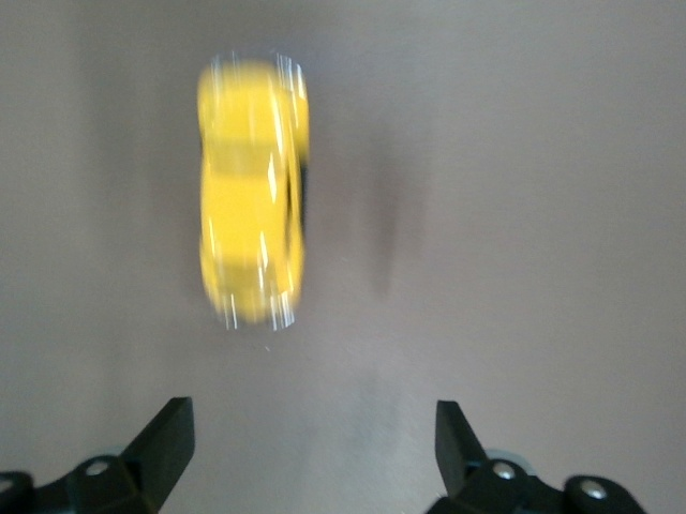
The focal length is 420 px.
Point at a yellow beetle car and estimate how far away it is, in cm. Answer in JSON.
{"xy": [253, 112], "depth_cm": 14.0}
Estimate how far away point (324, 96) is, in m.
0.18
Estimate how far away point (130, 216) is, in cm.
18.7
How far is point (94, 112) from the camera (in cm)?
17.8
